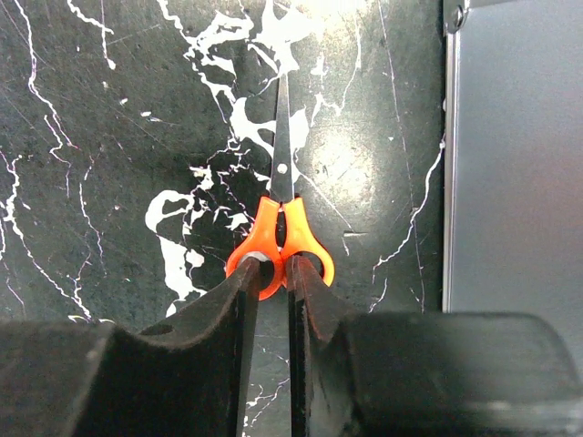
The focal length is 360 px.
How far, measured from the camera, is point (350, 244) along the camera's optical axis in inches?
5.92

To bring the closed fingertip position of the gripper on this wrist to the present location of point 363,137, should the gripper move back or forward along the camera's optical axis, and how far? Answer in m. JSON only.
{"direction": "back", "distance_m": 0.019}

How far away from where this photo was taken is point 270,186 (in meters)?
0.137

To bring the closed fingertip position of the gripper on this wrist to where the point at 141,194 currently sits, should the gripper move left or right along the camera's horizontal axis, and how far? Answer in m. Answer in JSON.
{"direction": "left", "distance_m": 0.049}

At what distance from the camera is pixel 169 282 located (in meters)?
0.153

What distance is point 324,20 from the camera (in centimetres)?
11.3

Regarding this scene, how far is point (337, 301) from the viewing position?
0.093m

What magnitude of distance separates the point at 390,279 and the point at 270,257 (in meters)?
0.057

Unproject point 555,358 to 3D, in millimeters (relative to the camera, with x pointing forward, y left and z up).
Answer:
(31, -23, -12)

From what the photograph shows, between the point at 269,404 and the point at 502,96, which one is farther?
the point at 269,404

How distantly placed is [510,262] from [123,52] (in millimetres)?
137

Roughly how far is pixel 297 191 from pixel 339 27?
5.8 centimetres

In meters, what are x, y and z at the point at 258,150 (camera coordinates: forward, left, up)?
(0.130, 0.012, 0.026)

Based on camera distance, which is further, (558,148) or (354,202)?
(354,202)

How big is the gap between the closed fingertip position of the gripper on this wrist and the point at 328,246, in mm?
24

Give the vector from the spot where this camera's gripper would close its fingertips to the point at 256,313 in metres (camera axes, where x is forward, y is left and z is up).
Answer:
(0.007, 0.008, -0.023)

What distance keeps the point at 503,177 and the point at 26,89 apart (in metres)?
0.151

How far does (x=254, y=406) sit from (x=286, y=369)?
0.108ft

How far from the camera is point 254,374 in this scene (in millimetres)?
182

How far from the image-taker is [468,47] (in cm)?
10.5

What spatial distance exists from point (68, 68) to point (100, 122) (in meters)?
0.018

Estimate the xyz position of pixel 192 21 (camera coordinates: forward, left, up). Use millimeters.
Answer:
(110, 31, 62)

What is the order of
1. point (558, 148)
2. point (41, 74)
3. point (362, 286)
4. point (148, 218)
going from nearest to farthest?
point (558, 148) < point (41, 74) < point (148, 218) < point (362, 286)

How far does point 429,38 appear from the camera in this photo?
0.117 metres

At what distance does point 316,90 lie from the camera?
122 millimetres

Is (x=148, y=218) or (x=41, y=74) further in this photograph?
(x=148, y=218)

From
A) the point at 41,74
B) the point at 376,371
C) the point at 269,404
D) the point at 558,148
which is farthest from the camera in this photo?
the point at 269,404
